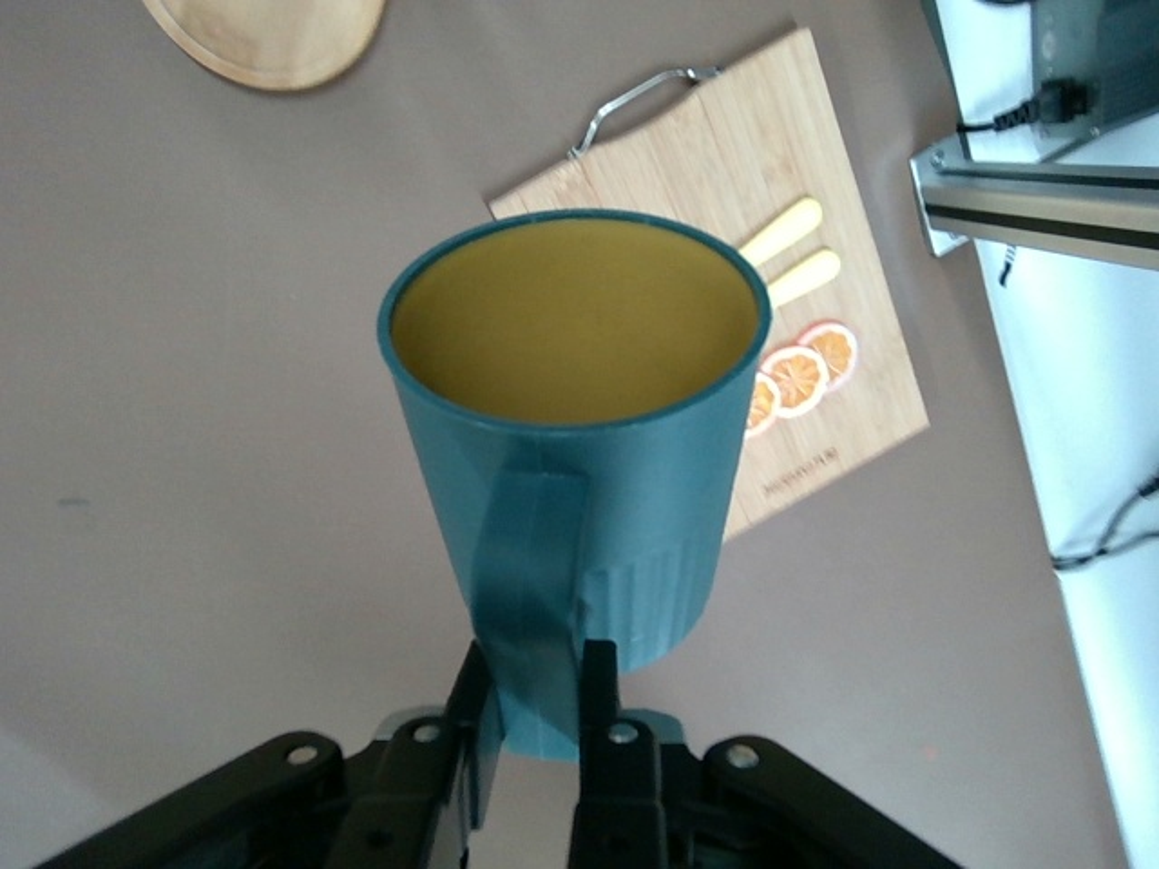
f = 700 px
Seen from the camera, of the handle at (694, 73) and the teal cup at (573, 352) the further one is the handle.
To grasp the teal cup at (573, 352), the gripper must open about 6.5 cm.
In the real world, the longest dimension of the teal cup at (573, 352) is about 11.1 cm.
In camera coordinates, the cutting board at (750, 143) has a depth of 47.4 cm.
